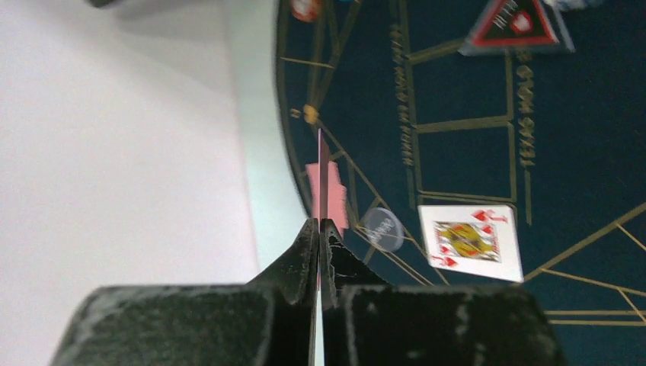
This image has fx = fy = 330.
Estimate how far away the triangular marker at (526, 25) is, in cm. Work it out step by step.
Actual size ≈ 5.7 cm
Edges: (473, 28), (563, 24)
Size in the image = √((563 − 473)² + (28 − 24)²) = 90 px
Distance from the camera = focal length × actual size ÷ size in the image = 330 × 5.7 ÷ 90 = 20.9 cm
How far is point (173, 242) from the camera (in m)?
0.594
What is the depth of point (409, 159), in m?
0.323
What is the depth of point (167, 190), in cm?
57.4
